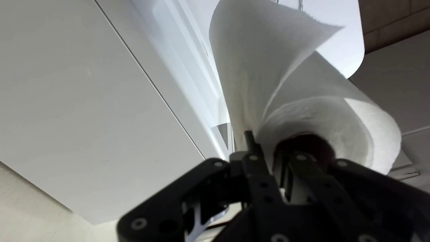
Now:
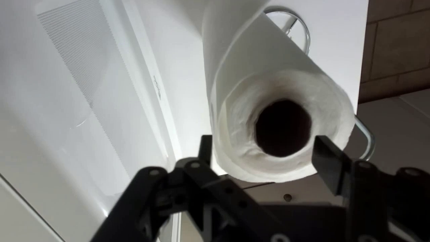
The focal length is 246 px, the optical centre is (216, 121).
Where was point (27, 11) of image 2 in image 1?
[152, 16]
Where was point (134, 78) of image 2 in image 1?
[190, 46]
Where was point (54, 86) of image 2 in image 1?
[165, 45]
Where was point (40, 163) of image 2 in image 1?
[167, 76]
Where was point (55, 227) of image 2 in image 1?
[173, 110]
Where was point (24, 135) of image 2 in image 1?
[161, 64]
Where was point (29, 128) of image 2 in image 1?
[162, 61]
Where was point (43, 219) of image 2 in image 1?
[168, 106]
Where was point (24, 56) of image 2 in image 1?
[156, 34]
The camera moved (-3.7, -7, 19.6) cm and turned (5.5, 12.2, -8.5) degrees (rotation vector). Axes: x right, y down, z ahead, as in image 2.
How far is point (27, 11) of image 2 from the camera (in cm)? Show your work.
Same point in image 1: (152, 16)
Lens distortion: small
Corrected for the turn = (152, 16) rotated by (-5.5, -12.2, 8.5) degrees = (112, 24)
Parallax in x = 112 - 27 = 85 px
Pixels from centre = 112 - 216 = -104 px
Depth = (focal length * move right - pixels from centre * move ahead) / parallax = (246 * (-3.7) - (-104) * 19.6) / 85 = (-910.2 - (-2038.4)) / 85 = 1128.2 / 85 = 13.3 cm
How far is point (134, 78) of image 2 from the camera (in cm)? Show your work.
Same point in image 1: (190, 46)
Lens distortion: small
Corrected for the turn = (190, 46) rotated by (-5.5, -12.2, 8.5) degrees = (147, 62)
Parallax in y = 62 - 78 = -16 px
Pixels from centre = 62 - 121 = -59 px
Depth = (focal length * move down - pixels from centre * move ahead) / parallax = (246 * (-7) - (-59) * 19.6) / (-16) = (-1722 - (-1156.4)) / (-16) = -565.6 / (-16) = 35.4 cm
